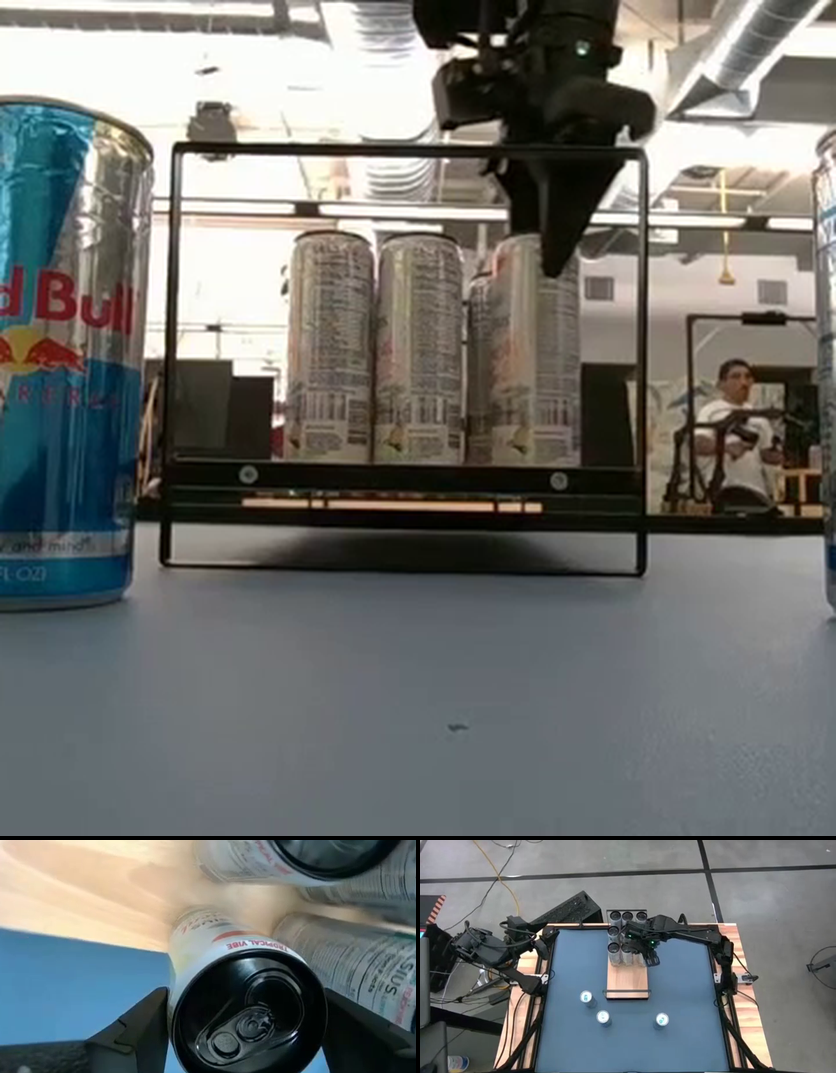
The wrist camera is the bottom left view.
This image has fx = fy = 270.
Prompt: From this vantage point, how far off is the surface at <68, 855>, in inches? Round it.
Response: 8 inches.

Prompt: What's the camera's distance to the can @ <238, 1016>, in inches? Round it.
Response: 3 inches.

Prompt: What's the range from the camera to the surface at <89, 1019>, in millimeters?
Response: 289 millimeters.

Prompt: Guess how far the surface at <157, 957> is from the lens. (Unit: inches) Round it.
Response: 11 inches.

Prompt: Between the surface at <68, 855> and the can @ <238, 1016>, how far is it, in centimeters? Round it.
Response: 19 centimeters.

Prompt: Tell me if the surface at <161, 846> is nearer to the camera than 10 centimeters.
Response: No.

